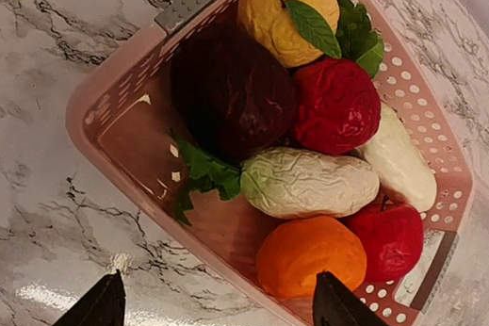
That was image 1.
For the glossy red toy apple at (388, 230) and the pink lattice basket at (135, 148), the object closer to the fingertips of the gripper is the pink lattice basket.
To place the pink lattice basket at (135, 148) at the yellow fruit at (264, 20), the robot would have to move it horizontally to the right in the image.
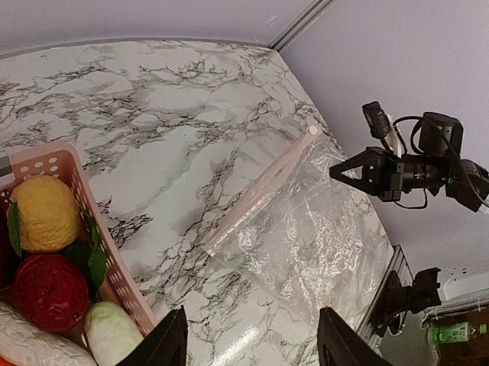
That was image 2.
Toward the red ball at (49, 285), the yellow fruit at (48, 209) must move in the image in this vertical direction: down.
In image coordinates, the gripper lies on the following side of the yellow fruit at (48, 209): right.
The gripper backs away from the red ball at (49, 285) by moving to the right.
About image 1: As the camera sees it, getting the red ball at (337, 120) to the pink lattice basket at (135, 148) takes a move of 0.134 m to the left, 0.019 m down and 0.012 m forward.
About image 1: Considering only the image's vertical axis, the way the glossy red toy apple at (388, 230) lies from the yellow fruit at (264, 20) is down.
